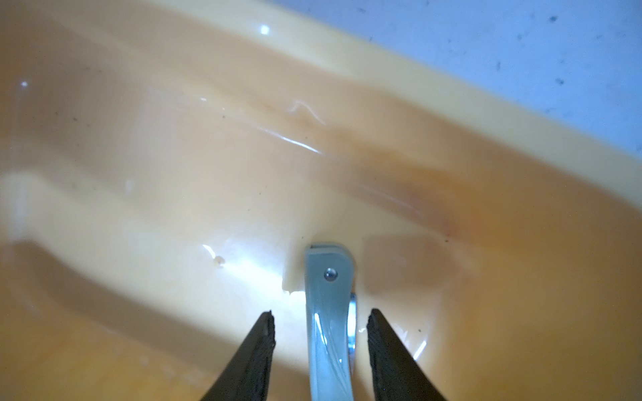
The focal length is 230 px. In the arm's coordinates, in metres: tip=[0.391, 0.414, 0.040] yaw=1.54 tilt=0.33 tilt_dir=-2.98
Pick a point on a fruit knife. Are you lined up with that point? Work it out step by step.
Fruit knife: at (328, 313)
Going straight down, the gripper lands at: (319, 321)
Offset right in the image ≈ 0.004 m
Offset up in the image ≈ 0.002 m
Image right, in the arm's axes = (cos(yaw), sin(yaw)) = (cos(1.54), sin(1.54)) = (0.031, 1.000)
Image up, in the arm's axes = (-sin(yaw), cos(yaw)) = (-1.000, 0.031)
Move = offset right × image right + offset up × image up = 0.004 × (0.031, 1.000) + 0.002 × (-1.000, 0.031) = (-0.002, 0.004) m
Goal = tip + move = (0.391, 0.414) + (-0.002, 0.004) = (0.389, 0.418) m
Distance to move = √((-0.002)² + 0.004²) = 0.004 m
Lined up (within 0.02 m)? 0.004 < 0.02, so yes
